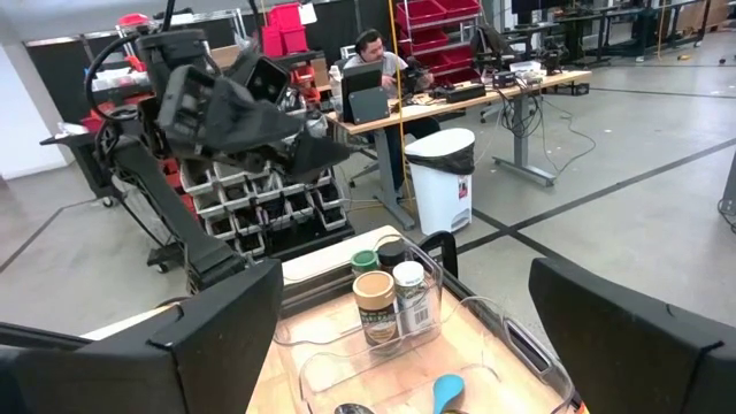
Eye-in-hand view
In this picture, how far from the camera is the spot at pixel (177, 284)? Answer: ~2.291 m
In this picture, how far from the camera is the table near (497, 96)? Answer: ~2.399 m
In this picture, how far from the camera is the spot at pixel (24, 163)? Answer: ~4.385 m
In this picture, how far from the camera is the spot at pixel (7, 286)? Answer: ~2.650 m
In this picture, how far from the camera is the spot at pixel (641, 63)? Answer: ~5.349 m
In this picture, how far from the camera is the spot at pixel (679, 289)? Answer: ~1.652 m
